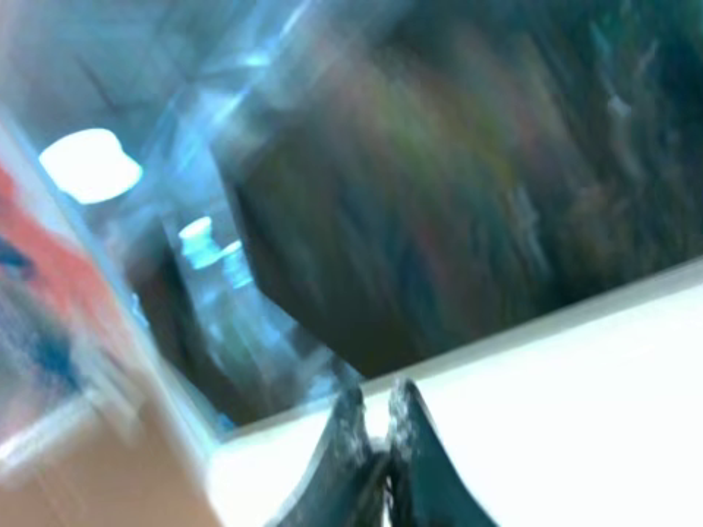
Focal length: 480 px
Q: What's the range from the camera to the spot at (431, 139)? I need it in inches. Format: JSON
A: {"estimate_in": 31.2}
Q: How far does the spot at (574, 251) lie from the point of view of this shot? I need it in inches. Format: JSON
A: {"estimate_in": 28.7}
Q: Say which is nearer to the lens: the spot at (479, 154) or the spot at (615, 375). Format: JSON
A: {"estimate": "spot at (615, 375)"}
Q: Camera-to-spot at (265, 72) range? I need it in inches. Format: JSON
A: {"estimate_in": 33.9}
